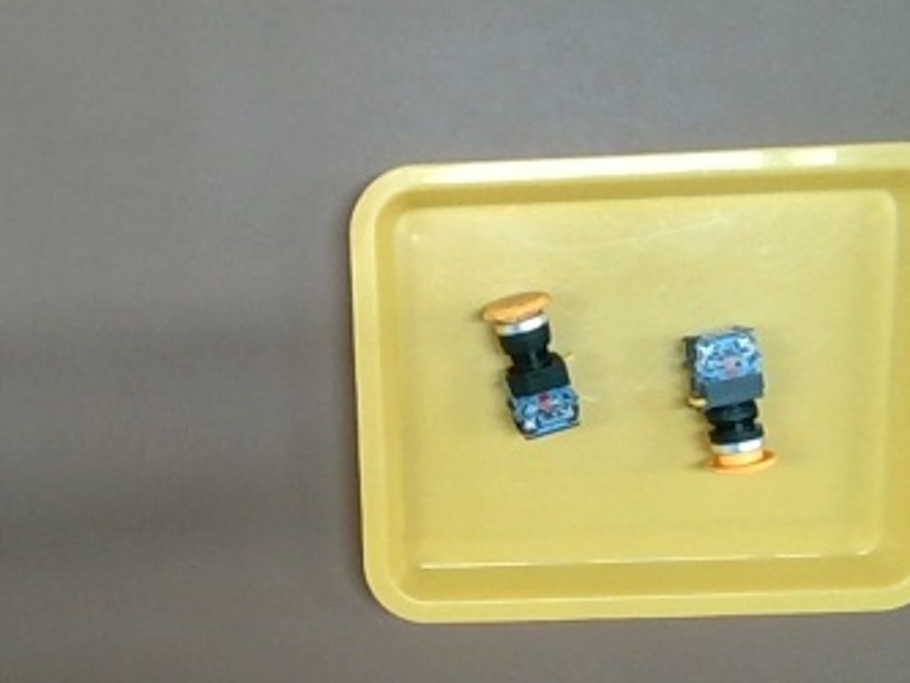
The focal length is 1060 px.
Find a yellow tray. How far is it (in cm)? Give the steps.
Pixel: (829, 249)
Opposite edges: (656, 157), (670, 616)
Span in pixels = √((670 − 656)² + (616 − 157)²) = 459 px
Actual span ≈ 26.5 cm
Distance = focal length × actual span ÷ span in pixels = 1060 × 26.5 ÷ 459 = 61.2 cm
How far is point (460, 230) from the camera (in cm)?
60.9
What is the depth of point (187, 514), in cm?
64.8
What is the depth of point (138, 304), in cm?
62.6
